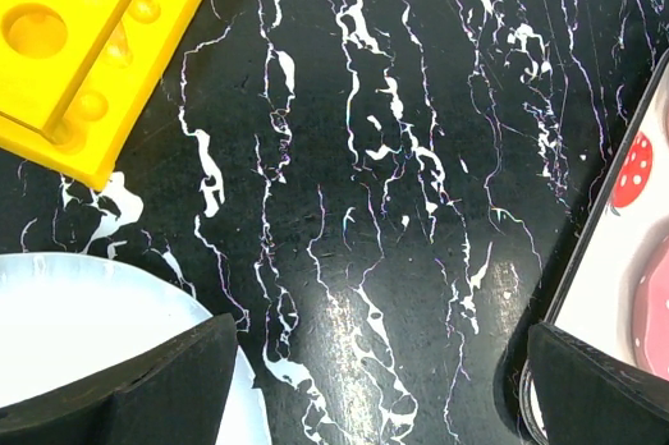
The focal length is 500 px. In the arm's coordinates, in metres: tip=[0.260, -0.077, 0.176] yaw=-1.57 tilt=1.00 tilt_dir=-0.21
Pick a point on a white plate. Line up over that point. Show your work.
White plate: pixel (63, 315)
Where the gripper would land: (302, 325)
Offset right in the picture ≈ -0.121 m
Offset up in the picture ≈ 0.004 m
Picture right, in the arm's axes = (cos(yaw), sin(yaw)) = (cos(-1.57), sin(-1.57)) = (0.001, -1.000)
Picture up, in the arm's axes = (-sin(yaw), cos(yaw)) = (1.000, 0.001)
Move = offset right × picture right + offset up × picture up = -0.121 × (0.001, -1.000) + 0.004 × (1.000, 0.001) = (0.004, 0.121) m
Target = tip + move = (0.260, -0.077) + (0.004, 0.121) = (0.264, 0.044) m
Distance to move = √(0.004² + 0.121²) = 0.121 m
Lined up before the move (within 0.02 m)? 0.121 ≥ 0.02, so no
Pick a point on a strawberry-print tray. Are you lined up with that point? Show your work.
Strawberry-print tray: pixel (649, 196)
Where the gripper would land: (302, 325)
Offset right in the picture ≈ 0.269 m
Offset up in the picture ≈ 0.105 m
Picture right, in the arm's axes = (cos(yaw), sin(yaw)) = (cos(-1.57), sin(-1.57)) = (0.001, -1.000)
Picture up, in the arm's axes = (-sin(yaw), cos(yaw)) = (1.000, 0.001)
Move = offset right × picture right + offset up × picture up = 0.269 × (0.001, -1.000) + 0.105 × (1.000, 0.001) = (0.105, -0.269) m
Target = tip + move = (0.260, -0.077) + (0.105, -0.269) = (0.365, -0.346) m
Distance to move = √(0.105² + (-0.269)²) = 0.289 m
Lined up (within 0.02 m)? 0.289 ≥ 0.02, so no
